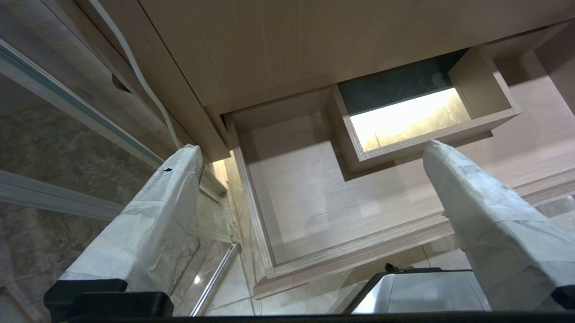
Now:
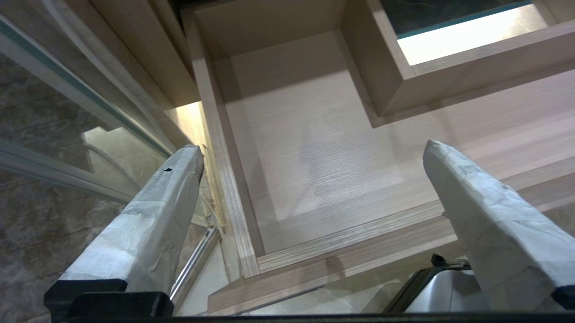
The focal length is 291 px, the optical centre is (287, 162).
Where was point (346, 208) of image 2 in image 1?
[327, 234]
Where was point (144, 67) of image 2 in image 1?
[201, 149]
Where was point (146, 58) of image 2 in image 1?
[204, 145]
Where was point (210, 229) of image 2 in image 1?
[233, 244]
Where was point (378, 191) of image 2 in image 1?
[348, 223]
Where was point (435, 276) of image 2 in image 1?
[381, 278]
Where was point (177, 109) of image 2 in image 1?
[213, 163]
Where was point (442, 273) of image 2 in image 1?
[386, 276]
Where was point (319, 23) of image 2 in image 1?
[310, 110]
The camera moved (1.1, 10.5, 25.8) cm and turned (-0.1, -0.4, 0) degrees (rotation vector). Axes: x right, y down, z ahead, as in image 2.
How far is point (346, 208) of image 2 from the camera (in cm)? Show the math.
Same point in image 1: (327, 234)
Lens distortion: small
With the camera's turn undone = (327, 234) rotated by (0.1, 0.4, 0) degrees = (329, 234)
Parallax in y = 234 − 208 = 26 px
Pixels from centre = 234 − 162 = 72 px
Depth = (focal length × move down − pixels from centre × move ahead) / parallax = (291 × 10.5 − 72 × 25.8) / 26 = (3055.5 − 1857.6) / 26 = 1197.9 / 26 = 46.1 cm
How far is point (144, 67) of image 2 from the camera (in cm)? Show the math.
Same point in image 1: (201, 149)
Lens distortion: small
With the camera's turn undone = (201, 149) rotated by (0.1, 0.4, 0) degrees = (203, 149)
Parallax in y = 149 − 67 = 82 px
Pixels from centre = 149 − 162 = -13 px
Depth = (focal length × move down − pixels from centre × move ahead) / parallax = (291 × 10.5 − (-13) × 25.8) / 82 = (3055.5 − (-335.4)) / 82 = 3390.9 / 82 = 41.4 cm
